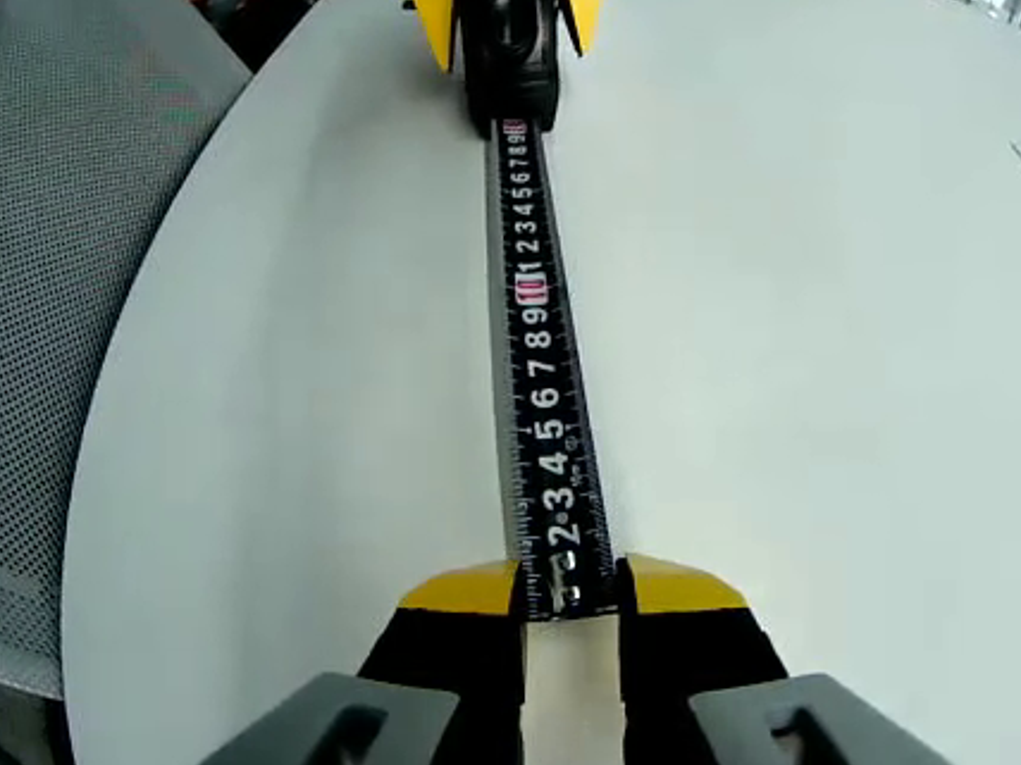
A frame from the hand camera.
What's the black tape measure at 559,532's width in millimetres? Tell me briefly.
Approximately 23 mm.
